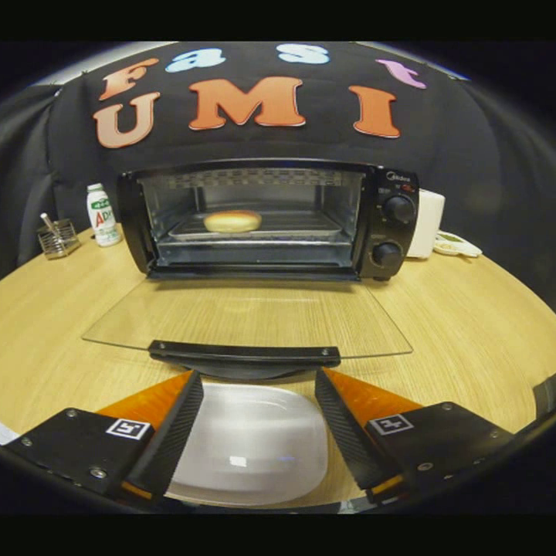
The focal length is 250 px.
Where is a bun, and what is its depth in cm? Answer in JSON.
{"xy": [230, 221], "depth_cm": 32.2}
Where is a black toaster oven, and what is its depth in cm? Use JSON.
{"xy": [333, 209], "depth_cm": 37.4}
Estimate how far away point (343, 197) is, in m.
0.31
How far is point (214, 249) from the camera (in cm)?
33.8
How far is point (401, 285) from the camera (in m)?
0.33
